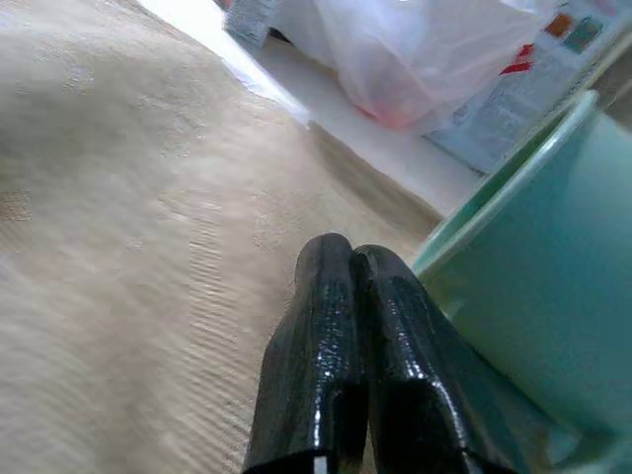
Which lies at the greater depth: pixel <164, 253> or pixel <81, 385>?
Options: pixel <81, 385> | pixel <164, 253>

pixel <164, 253>

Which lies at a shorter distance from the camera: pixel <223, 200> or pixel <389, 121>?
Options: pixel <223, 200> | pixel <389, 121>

pixel <223, 200>

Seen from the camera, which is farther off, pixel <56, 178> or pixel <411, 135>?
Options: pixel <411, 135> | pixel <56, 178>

pixel <411, 135>

